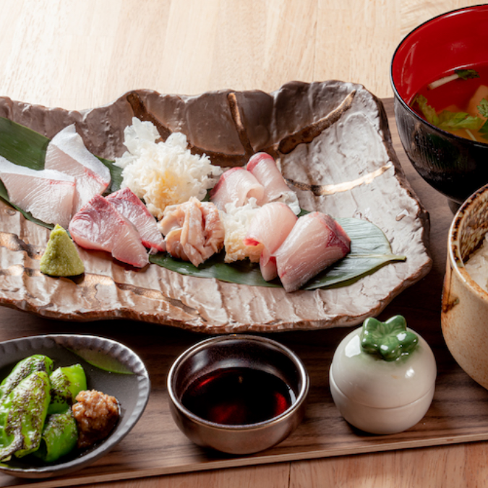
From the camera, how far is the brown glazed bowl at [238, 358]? Roughly 22.2 inches from the viewpoint.
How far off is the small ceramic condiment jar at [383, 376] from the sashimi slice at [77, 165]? Estimated: 12.3 inches.
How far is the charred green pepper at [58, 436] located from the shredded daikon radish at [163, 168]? Just about 9.6 inches.
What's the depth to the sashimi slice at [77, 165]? 28.3 inches.
